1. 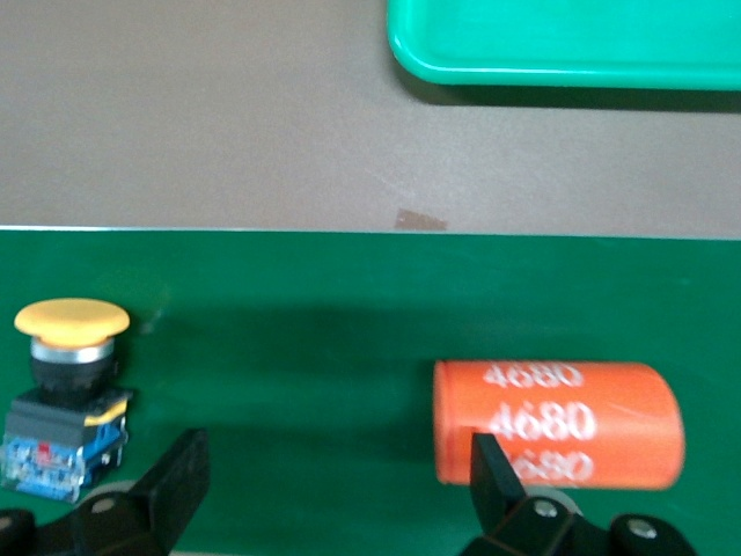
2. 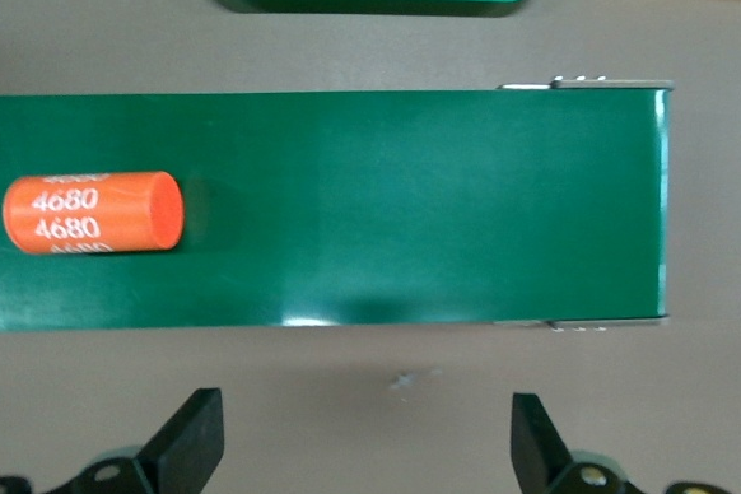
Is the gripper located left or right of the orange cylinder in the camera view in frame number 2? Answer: Right.
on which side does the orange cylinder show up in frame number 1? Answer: Right.
